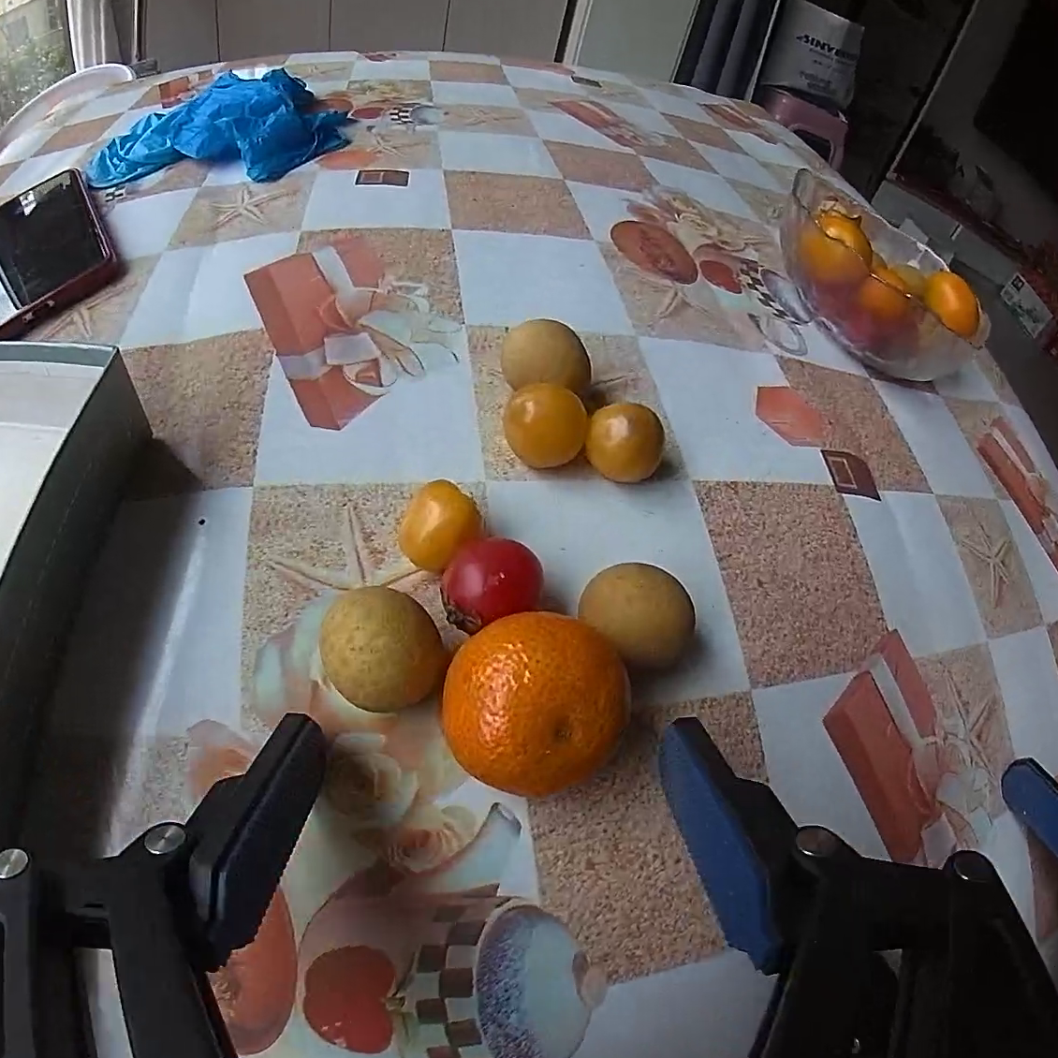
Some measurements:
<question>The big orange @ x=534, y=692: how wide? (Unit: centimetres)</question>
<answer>Somewhere near 3.5 cm.</answer>
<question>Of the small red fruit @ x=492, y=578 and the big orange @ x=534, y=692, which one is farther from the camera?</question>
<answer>the small red fruit</answer>
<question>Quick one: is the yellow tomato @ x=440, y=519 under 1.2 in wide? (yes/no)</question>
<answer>yes</answer>
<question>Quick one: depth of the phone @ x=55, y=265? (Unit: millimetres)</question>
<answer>Around 171 mm.</answer>
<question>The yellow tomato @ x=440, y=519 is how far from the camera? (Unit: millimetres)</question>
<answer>Its depth is about 130 mm.</answer>
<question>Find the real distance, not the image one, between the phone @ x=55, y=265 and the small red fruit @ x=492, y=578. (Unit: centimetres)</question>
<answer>Roughly 23.8 cm.</answer>
